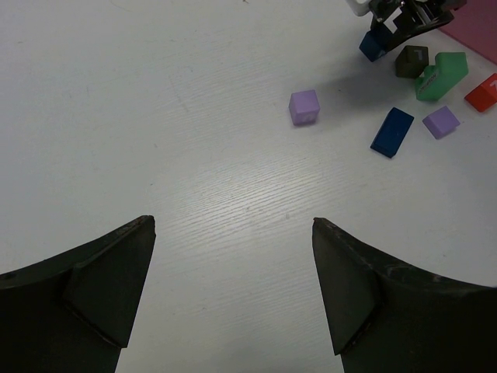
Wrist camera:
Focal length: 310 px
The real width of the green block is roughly 0.037 m.
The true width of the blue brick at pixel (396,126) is 0.030 m.
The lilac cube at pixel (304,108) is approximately 0.035 m in width.
